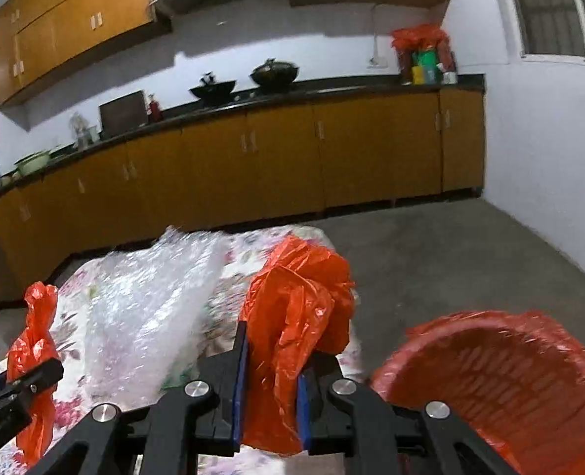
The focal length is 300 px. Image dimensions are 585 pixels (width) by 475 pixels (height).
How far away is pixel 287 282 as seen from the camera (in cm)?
10.4

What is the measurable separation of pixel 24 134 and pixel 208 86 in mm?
1964

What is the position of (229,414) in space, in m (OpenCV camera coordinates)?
(-0.016, 0.045, 0.068)

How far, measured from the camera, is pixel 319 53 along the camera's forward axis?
6.312ft

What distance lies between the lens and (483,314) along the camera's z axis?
0.311m

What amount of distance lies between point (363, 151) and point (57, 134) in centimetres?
249.8

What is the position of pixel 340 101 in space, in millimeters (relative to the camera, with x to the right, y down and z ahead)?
(275, -764, 1582)

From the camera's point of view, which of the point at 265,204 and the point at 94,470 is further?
the point at 265,204

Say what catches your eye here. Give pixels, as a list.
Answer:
- red bin (519,402)

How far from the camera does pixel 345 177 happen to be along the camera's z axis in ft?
5.824

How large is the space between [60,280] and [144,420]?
2.221 meters

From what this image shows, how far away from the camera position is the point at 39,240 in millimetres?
1534

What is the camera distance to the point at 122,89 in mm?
1903

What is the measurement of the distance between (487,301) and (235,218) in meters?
1.441

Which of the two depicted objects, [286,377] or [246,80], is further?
[246,80]

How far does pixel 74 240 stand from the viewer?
1.811 meters

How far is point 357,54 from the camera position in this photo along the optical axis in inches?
76.07

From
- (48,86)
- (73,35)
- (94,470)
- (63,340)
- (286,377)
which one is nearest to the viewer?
(94,470)
